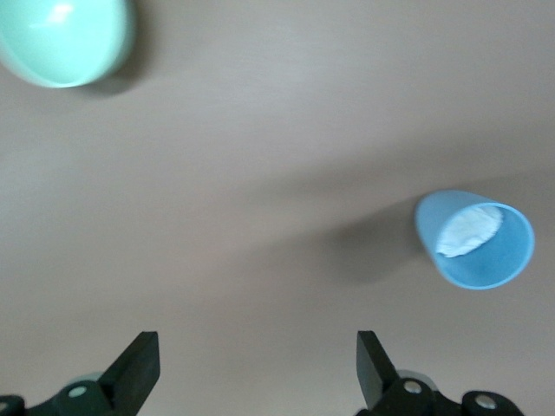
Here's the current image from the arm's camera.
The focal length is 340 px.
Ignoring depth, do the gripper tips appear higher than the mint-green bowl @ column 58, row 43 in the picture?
No.
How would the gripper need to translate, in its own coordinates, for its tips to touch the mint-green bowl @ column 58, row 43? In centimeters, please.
22.1 cm left, 22.0 cm up and 20.2 cm forward.
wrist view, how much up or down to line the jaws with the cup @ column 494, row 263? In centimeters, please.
0.2 cm up.
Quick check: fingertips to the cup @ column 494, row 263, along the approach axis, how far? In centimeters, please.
14.1 cm.
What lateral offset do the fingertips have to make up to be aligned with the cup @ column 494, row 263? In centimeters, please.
20.6 cm right.
